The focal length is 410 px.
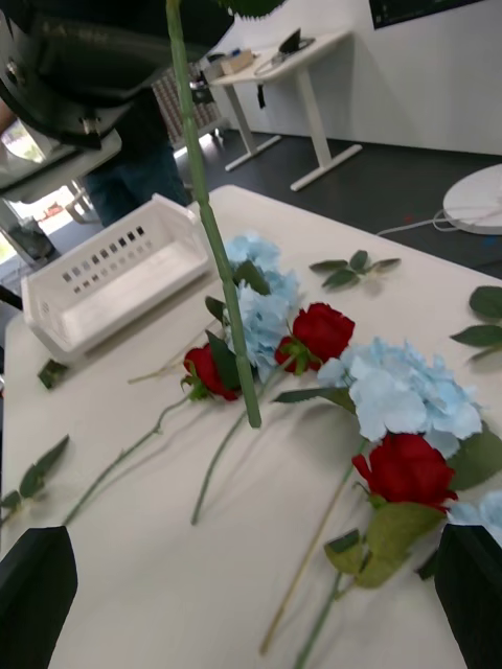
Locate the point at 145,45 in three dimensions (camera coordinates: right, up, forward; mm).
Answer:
(-51, 149, 208)

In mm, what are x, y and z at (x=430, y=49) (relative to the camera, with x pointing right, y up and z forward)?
(924, 1437, 2036)

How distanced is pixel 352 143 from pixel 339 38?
73.9 cm

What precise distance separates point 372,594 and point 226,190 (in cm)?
105.0

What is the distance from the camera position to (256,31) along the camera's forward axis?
9.948ft

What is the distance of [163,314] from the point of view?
0.800 metres

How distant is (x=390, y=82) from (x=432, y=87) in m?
0.294

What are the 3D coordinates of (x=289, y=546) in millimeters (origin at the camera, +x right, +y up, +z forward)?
(42, -202, 392)

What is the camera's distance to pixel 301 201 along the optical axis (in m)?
2.662

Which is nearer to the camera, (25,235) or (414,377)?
(414,377)

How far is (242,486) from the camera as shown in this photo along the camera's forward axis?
18.08 inches

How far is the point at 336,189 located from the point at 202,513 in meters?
2.495

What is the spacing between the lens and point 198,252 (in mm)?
865

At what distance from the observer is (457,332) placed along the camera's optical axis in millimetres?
496

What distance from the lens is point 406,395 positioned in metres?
0.353

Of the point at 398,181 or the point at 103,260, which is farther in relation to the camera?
the point at 398,181

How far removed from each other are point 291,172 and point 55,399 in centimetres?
275.3

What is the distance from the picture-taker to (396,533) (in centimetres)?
32.5

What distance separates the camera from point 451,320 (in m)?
0.513

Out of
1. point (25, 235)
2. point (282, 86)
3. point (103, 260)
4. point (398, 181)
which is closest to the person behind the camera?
point (103, 260)

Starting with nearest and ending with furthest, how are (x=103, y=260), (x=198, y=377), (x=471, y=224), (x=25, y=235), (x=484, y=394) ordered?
1. (x=484, y=394)
2. (x=198, y=377)
3. (x=103, y=260)
4. (x=471, y=224)
5. (x=25, y=235)

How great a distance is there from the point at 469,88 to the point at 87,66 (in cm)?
239.9

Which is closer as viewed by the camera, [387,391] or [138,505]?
[387,391]
